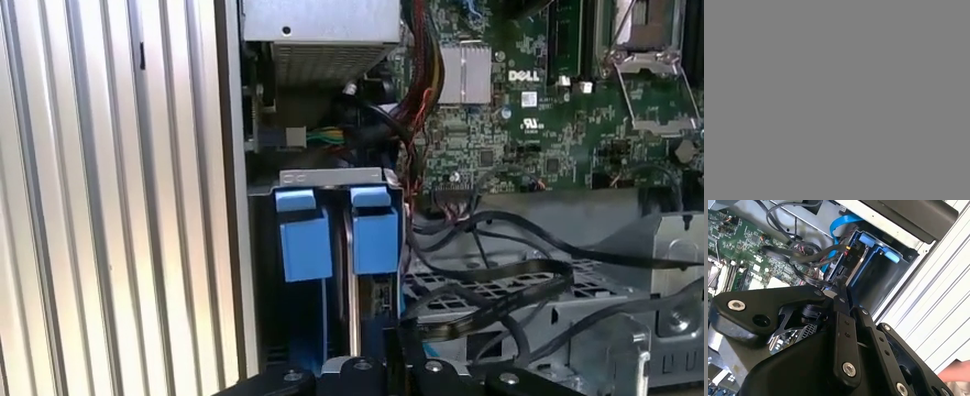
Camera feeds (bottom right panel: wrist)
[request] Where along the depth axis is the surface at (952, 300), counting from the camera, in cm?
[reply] around 33.0 cm
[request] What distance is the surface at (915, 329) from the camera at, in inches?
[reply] around 14.4 in
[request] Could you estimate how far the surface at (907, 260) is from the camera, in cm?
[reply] around 17.3 cm
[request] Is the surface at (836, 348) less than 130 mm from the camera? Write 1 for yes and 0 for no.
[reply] 1
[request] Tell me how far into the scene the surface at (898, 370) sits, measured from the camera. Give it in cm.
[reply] around 7.6 cm
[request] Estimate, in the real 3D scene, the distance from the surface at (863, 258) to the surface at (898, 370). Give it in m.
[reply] around 0.139 m
